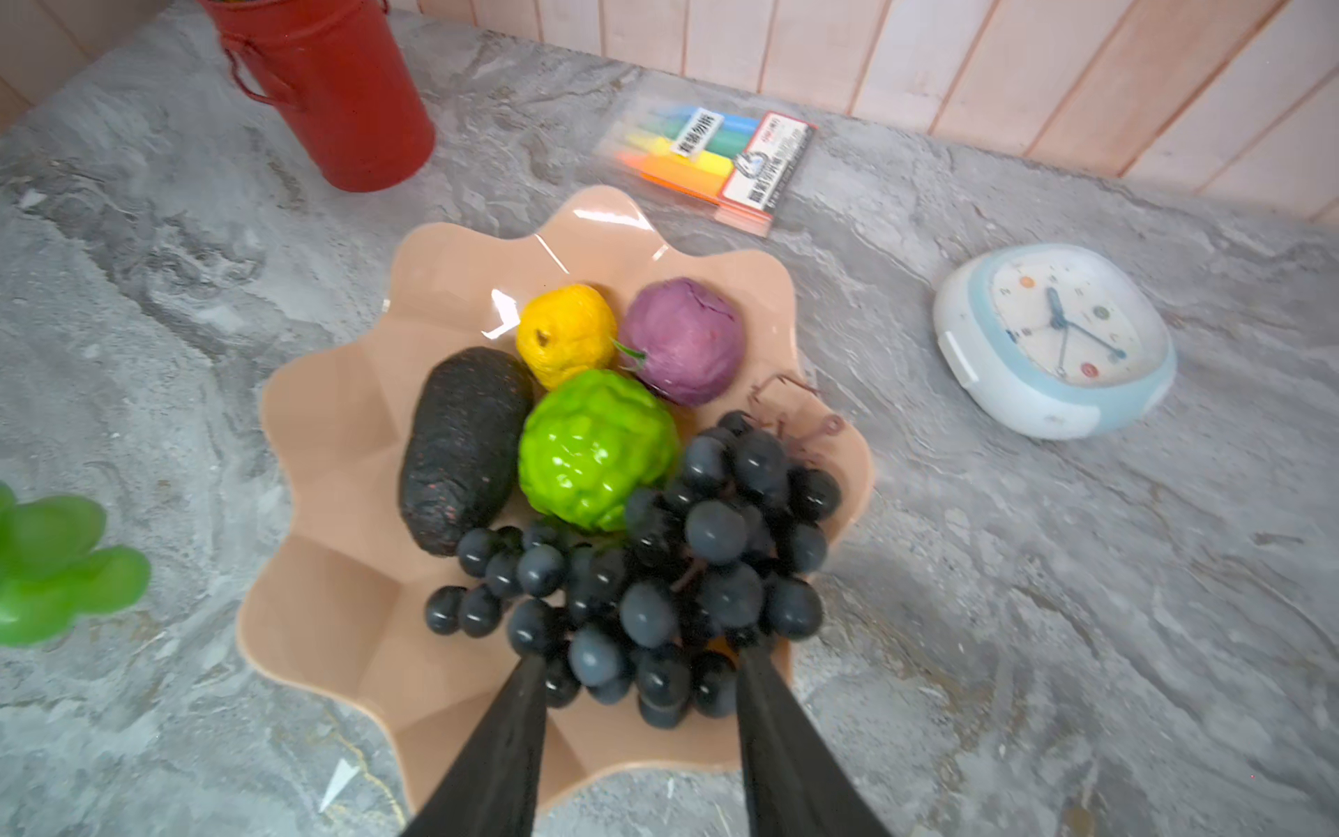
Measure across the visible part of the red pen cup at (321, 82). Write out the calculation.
Physical size ~ 8.9 cm
Opposite edges: (266, 103), (402, 54)
Size in the image = sqrt((402 - 266)**2 + (103 - 54)**2) = 145 px
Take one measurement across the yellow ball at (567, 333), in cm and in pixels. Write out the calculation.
Physical size ~ 4.9 cm
Opposite edges: (520, 354), (614, 314)
Size in the image = sqrt((614 - 520)**2 + (354 - 314)**2) = 102 px
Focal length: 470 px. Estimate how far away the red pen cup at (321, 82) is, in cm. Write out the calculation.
Depth = focal length * physical size / size in the image = 470 * 8.9 / 145 = 28.8 cm
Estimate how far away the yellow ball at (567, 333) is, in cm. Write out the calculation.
Depth = focal length * physical size / size in the image = 470 * 4.9 / 102 = 22.6 cm
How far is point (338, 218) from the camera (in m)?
0.341
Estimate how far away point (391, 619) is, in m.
0.199
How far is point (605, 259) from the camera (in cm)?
25.7
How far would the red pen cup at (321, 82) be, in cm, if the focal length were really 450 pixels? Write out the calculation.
Depth = focal length * physical size / size in the image = 450 * 8.9 / 145 = 27.6 cm
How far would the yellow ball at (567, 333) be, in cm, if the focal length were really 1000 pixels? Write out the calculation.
Depth = focal length * physical size / size in the image = 1000 * 4.9 / 102 = 48.0 cm
